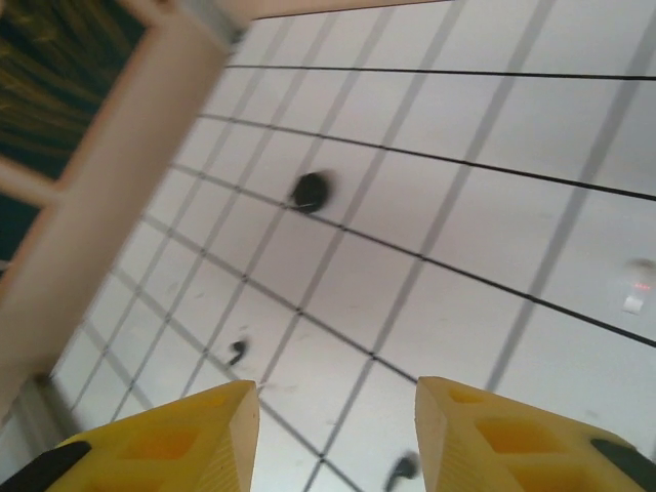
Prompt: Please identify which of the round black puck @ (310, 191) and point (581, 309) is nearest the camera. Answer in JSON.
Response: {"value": "point (581, 309)"}

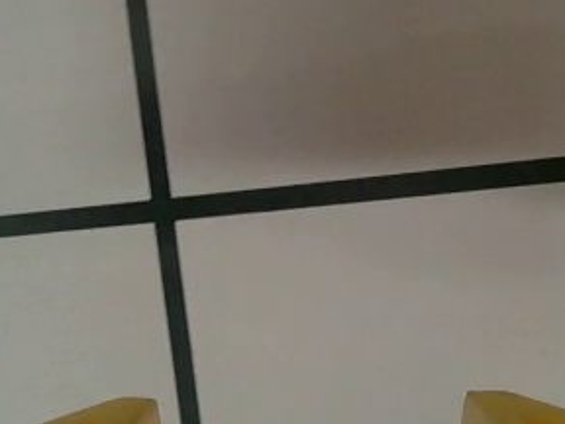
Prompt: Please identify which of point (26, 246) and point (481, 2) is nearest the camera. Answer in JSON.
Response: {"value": "point (481, 2)"}

